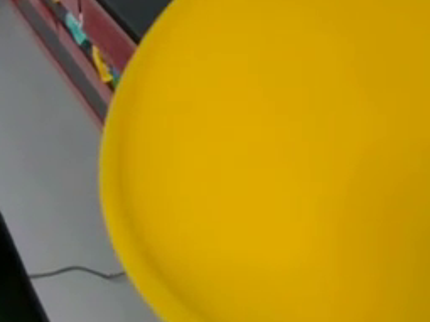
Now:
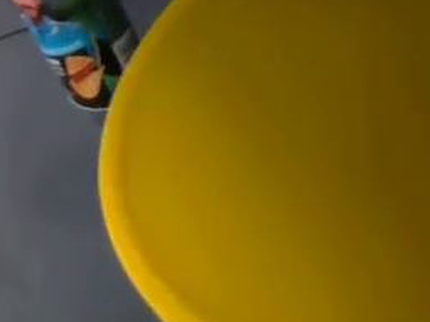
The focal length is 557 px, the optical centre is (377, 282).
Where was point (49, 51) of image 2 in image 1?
out of view
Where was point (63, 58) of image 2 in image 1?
out of view
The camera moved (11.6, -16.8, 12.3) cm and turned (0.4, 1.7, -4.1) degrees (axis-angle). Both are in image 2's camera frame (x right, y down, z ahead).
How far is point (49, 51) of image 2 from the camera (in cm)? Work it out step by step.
Same point in image 1: out of view, so can't triangulate
Depth ≈ 37.1 cm
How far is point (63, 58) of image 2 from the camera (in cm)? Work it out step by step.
Same point in image 1: out of view, so can't triangulate
Depth ≈ 37.2 cm
